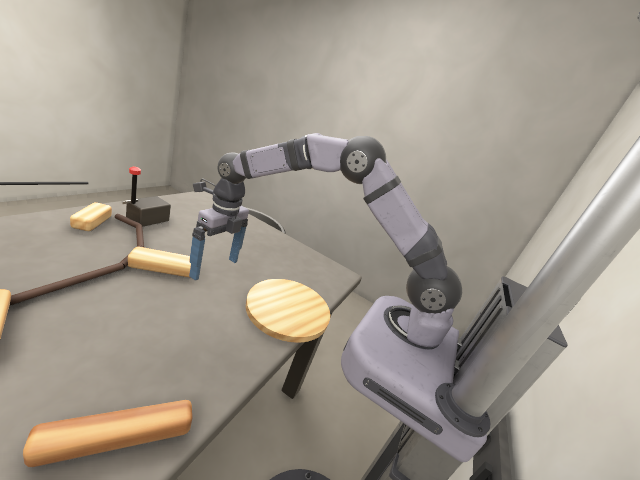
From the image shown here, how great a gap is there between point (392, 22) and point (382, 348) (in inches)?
88.88

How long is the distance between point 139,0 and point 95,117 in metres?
1.01

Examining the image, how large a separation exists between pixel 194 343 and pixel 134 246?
0.48 metres

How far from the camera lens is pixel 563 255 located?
0.37 meters

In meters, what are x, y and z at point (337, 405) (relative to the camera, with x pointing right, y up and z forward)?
(0.095, -0.899, 1.633)

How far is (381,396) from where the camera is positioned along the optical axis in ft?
1.73

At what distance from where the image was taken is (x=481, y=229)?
6.870 ft

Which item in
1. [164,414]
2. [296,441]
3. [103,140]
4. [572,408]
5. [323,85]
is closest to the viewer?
[164,414]

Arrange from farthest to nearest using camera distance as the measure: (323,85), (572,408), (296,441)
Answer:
(323,85)
(296,441)
(572,408)

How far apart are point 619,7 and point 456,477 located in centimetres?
241.6

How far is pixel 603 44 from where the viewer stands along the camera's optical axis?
1.61 m

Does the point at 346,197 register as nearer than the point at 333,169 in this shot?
No

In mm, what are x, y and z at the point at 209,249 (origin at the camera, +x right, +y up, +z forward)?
(-428, -37, 1164)

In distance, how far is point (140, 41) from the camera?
8.414ft

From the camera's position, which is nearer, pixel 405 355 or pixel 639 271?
pixel 405 355

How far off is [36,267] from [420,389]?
1014 mm

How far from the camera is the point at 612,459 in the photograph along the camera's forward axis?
637 mm

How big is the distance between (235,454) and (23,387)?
0.97 metres

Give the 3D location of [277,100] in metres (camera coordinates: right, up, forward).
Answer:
(-0.364, 1.194, 2.573)

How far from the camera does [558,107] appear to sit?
1.75 m

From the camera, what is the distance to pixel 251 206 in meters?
2.99

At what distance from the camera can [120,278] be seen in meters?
0.89

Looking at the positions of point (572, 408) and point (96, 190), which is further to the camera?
point (96, 190)
